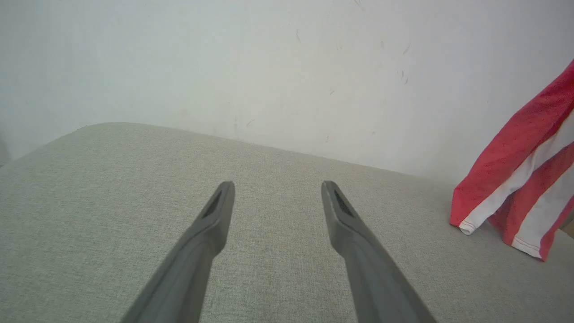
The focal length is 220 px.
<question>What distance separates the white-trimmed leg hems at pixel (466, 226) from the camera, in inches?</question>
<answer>approximately 12.9 inches</answer>
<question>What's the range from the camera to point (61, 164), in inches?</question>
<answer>approximately 11.6 inches</answer>
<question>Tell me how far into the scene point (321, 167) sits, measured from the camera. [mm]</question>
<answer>approximately 437 millimetres</answer>
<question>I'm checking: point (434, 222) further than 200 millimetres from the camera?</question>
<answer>yes</answer>
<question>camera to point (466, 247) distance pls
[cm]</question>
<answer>approximately 30.3 centimetres</answer>
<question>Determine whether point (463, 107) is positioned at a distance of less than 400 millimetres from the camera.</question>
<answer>no</answer>
